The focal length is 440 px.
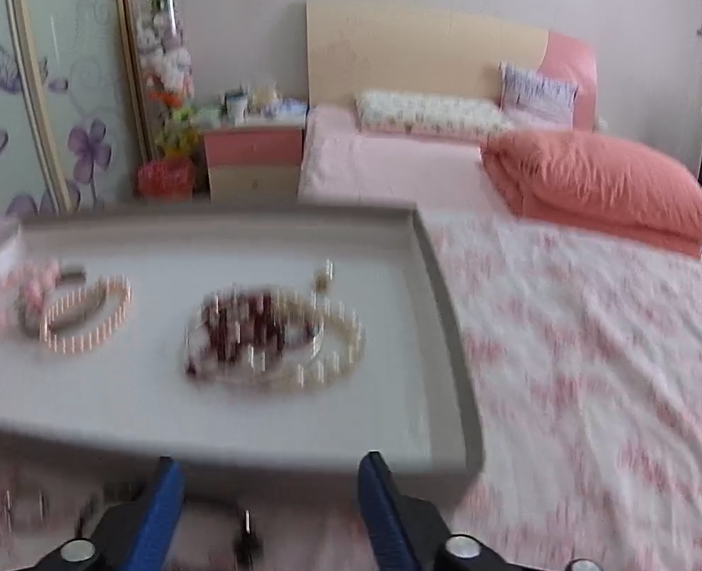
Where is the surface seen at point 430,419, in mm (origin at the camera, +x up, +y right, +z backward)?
(-58, 37, -188)

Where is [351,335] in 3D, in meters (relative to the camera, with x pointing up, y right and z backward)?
(-0.025, 0.000, -0.222)

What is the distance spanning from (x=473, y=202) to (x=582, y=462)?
108.1cm

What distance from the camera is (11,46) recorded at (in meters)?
0.954

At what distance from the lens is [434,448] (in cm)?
17.4

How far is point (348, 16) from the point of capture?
175.7 centimetres

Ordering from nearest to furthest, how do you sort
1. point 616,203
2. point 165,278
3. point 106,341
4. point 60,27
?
point 106,341 → point 165,278 → point 616,203 → point 60,27

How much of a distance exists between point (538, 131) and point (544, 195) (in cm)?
31.1

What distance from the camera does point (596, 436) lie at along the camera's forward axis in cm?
18.7

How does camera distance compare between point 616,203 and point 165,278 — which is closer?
point 165,278

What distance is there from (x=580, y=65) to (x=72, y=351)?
2449 mm

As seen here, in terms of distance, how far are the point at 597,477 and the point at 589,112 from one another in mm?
2342

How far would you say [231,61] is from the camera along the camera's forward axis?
1889 millimetres

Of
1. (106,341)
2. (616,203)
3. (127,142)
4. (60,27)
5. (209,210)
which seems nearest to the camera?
(106,341)

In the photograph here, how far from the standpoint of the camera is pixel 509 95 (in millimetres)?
1850

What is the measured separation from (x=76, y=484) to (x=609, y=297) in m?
0.358

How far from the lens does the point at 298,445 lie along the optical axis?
172 mm

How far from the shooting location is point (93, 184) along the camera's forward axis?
157.2 cm

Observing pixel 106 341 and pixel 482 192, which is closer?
pixel 106 341

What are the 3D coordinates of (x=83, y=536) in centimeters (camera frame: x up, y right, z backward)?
(-9.4, -9.9, -12.3)

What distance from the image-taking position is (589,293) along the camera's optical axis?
29.4cm

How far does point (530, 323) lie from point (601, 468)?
10.6cm

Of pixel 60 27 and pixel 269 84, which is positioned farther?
pixel 269 84
